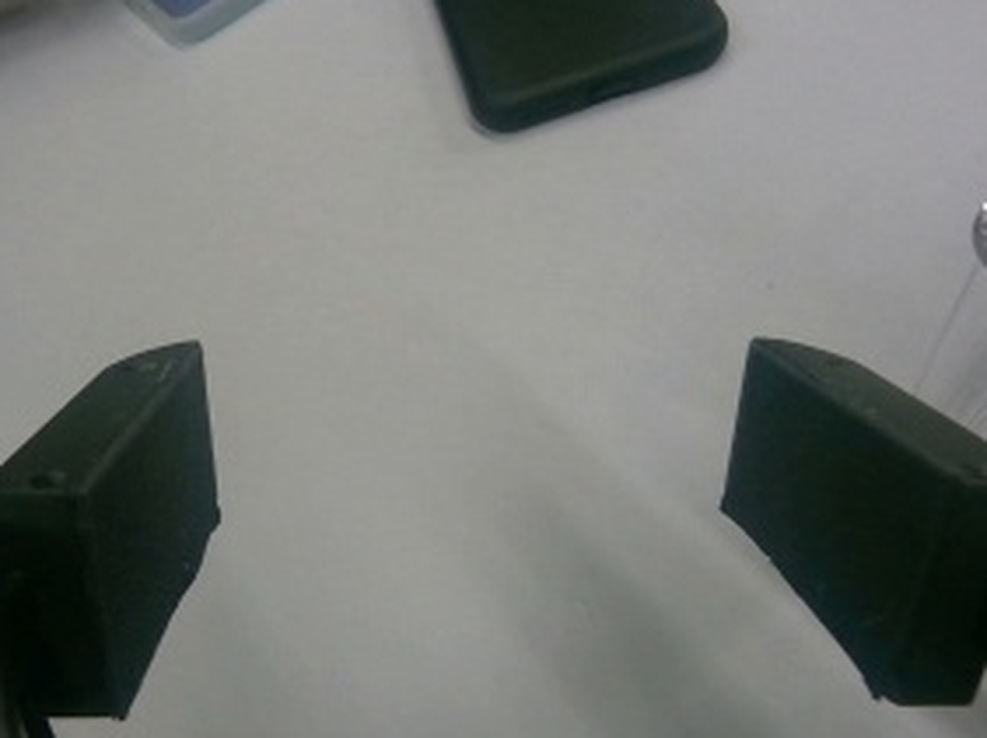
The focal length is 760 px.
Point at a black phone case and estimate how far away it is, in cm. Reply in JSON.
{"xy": [561, 47], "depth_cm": 22.9}
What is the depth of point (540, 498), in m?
0.164
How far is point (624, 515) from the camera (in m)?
0.157
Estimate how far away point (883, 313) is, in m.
0.165
